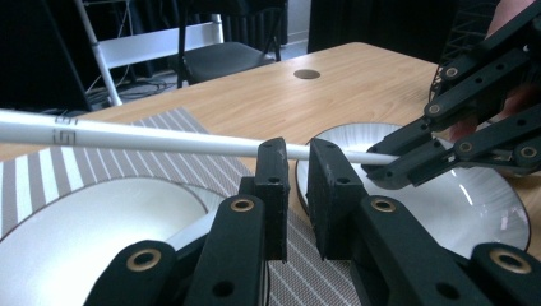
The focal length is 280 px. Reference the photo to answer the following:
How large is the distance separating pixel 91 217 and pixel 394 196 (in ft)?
0.813

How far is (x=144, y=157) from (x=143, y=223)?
15.4 cm

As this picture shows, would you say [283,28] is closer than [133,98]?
No

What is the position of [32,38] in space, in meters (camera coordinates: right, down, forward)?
(-1.068, -0.516, 1.235)

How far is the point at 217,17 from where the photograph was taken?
1.796 metres

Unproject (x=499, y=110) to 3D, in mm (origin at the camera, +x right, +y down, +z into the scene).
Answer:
(136, -26, 163)

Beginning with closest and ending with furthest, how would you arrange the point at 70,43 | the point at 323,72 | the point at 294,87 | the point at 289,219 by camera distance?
the point at 289,219 → the point at 294,87 → the point at 323,72 → the point at 70,43

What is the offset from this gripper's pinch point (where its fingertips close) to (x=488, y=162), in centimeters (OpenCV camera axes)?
(9.3, -0.3, 1.6)

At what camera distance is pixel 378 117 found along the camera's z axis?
0.394 meters

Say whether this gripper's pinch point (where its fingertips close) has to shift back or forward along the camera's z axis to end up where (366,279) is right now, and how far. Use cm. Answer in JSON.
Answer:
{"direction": "back", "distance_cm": 4.4}

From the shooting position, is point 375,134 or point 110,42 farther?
point 110,42

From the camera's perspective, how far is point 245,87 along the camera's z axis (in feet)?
1.573

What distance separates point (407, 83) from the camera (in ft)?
1.599

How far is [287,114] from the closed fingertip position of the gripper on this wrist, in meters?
0.298

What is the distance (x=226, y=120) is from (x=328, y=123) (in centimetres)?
14.3

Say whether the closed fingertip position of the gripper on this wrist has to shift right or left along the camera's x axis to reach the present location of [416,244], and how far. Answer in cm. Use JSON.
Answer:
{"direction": "right", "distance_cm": 2.1}

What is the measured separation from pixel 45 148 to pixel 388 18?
156.0cm

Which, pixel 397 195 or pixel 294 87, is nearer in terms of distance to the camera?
pixel 397 195

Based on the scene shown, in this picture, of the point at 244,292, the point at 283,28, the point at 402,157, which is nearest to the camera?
the point at 244,292

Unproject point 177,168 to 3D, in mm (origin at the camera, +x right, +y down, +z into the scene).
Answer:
(-103, 17, 308)

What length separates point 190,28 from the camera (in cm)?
178.0

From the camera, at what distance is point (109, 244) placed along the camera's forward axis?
0.185 metres

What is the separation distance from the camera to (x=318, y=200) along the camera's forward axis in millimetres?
87

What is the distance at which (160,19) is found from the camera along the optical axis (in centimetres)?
184.0

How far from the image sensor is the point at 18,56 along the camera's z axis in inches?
50.92

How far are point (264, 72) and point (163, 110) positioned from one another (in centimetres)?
21.3

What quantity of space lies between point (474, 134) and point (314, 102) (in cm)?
31.1
